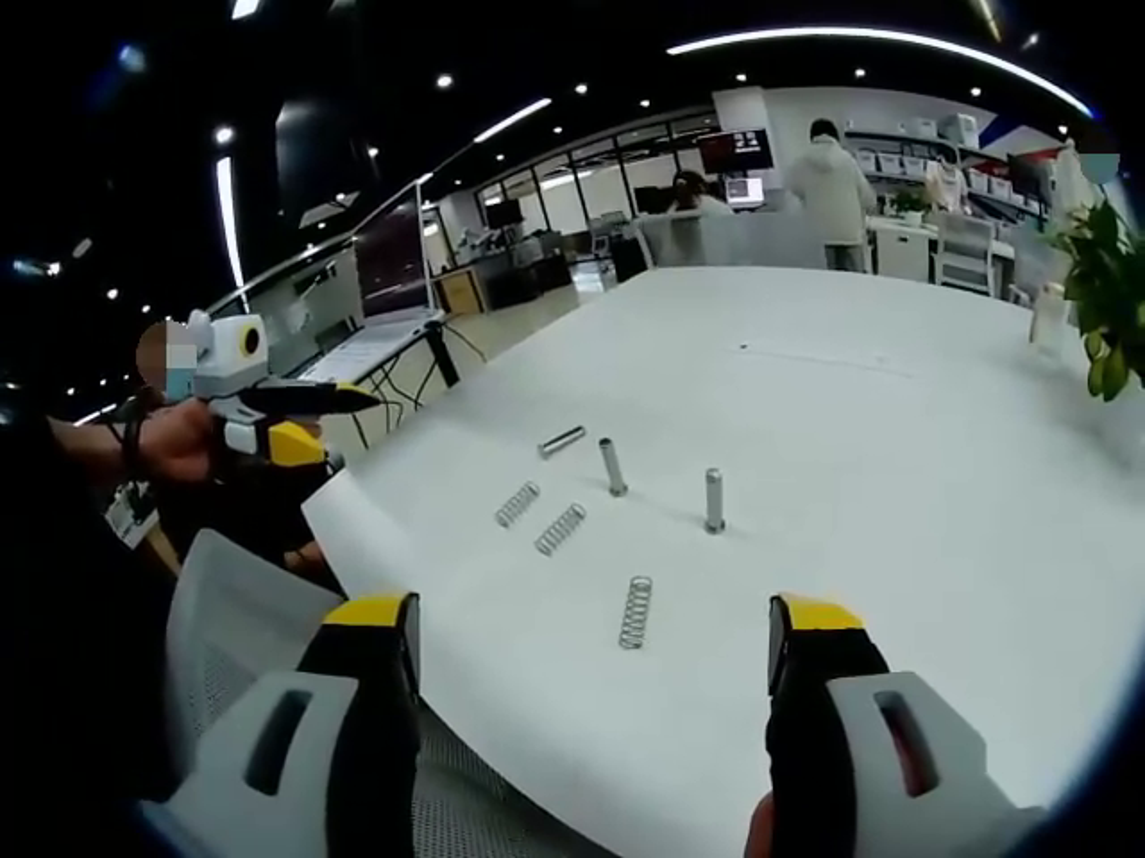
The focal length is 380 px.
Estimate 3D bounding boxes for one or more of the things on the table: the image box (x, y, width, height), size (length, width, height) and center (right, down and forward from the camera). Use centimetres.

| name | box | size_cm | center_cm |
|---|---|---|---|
| metal pin | [705, 468, 21, 66] | [1.1, 0.9, 5.8] | [10.7, 5.8, 26.5] |

